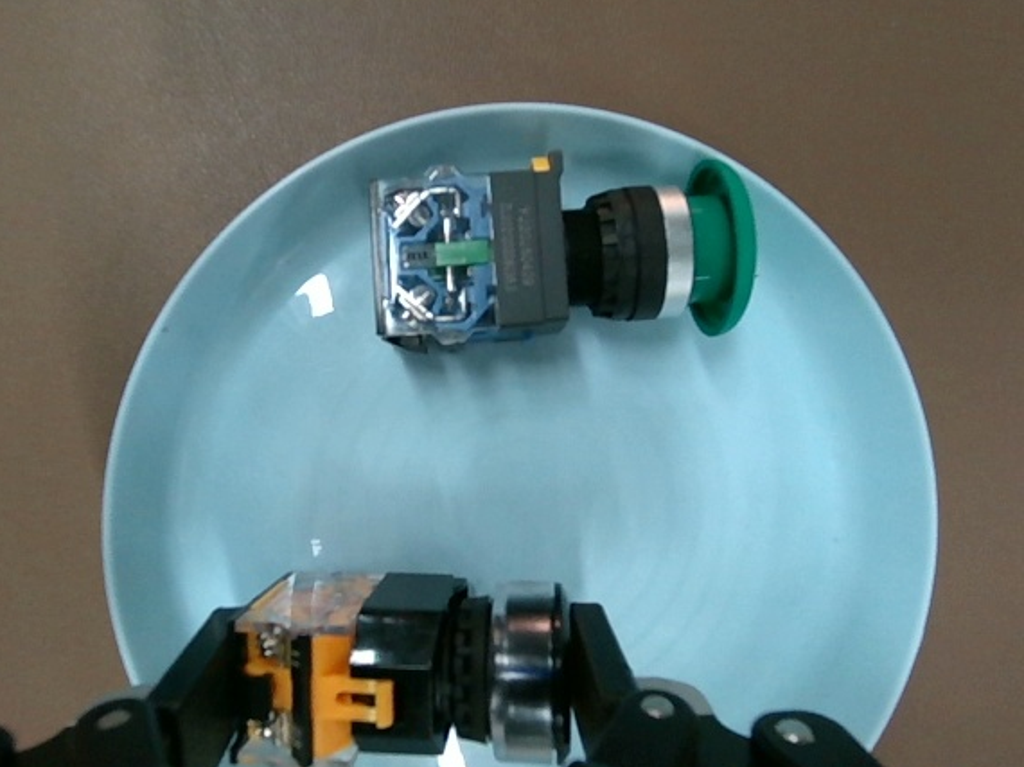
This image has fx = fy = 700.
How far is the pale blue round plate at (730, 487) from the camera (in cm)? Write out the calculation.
Physical size ≈ 17.7 cm
Edge pixels: (132, 375), (928, 443)
Size in the image = √((928 - 132)² + (443 - 375)²) = 799 px
Depth = focal length · physical size / size in the image = 700 · 17.7 / 799 = 15.5 cm
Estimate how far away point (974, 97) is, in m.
0.178
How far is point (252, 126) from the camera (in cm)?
17.2
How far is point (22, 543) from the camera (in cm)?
16.7
